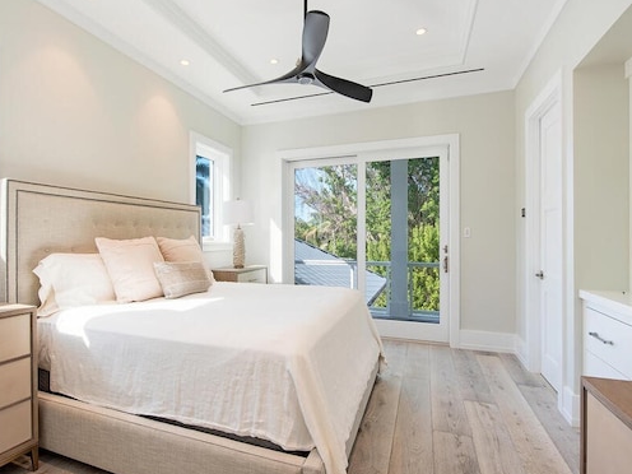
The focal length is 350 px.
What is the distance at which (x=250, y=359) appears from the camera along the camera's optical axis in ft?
4.46

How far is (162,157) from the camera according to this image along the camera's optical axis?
3.24 m

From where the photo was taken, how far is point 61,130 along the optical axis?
233 cm

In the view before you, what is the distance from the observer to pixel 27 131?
211 cm

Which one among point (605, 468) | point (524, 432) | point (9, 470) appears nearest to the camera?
point (605, 468)

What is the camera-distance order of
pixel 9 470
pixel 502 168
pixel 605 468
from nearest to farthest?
pixel 605 468 → pixel 9 470 → pixel 502 168

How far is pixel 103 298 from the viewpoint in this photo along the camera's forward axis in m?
2.13

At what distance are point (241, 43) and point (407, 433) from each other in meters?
3.27

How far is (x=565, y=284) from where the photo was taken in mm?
2363

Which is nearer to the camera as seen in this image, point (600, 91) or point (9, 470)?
point (9, 470)

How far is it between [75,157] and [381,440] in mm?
2793

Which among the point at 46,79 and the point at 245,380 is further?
the point at 46,79

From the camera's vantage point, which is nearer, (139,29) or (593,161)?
(593,161)

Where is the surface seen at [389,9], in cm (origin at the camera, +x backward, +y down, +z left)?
(-265, -171, -54)

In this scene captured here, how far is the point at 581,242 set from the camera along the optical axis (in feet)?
7.24

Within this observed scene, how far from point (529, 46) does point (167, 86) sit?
10.7 ft

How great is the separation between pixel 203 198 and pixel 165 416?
3027 mm

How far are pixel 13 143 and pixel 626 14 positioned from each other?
3.40 meters

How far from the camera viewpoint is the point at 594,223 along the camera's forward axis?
2.19 metres

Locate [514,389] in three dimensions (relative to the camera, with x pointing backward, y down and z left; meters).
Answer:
(-2.74, 1.17, -1.51)

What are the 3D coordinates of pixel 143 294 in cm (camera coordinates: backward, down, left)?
(-222, 39, 115)

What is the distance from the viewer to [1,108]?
197 centimetres

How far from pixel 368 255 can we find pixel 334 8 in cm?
254
